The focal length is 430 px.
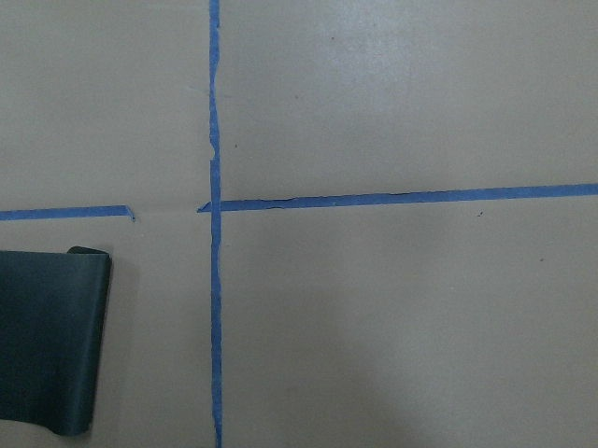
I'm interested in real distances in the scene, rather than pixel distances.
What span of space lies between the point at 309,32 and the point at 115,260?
0.289m

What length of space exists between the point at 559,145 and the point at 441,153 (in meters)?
0.102

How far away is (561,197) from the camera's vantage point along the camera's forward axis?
37.9 cm

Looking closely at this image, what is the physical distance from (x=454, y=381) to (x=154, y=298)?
28.4 centimetres

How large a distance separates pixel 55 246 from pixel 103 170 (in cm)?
8.9

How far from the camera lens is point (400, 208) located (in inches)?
15.45

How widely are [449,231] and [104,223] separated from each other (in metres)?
0.328

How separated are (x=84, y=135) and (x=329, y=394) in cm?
34.4

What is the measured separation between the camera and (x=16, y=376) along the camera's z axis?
41.6 cm

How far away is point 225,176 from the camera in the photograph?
0.412 meters

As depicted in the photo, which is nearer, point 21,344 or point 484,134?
point 484,134

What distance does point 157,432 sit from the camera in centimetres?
40.3

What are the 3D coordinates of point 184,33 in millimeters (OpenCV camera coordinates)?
(-114, -187, 426)

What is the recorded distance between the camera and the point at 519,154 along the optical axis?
384mm

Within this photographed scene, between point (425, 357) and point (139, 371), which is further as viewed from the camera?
point (139, 371)

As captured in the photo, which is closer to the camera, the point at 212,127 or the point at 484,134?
the point at 484,134

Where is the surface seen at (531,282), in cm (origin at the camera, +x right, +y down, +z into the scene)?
(20.2, 5.2, 37.7)

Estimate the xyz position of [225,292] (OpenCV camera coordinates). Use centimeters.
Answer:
(-7.0, 6.6, 40.5)

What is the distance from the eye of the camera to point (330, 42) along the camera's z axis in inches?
16.09

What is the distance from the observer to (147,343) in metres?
0.410

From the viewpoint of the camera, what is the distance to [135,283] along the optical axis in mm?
415
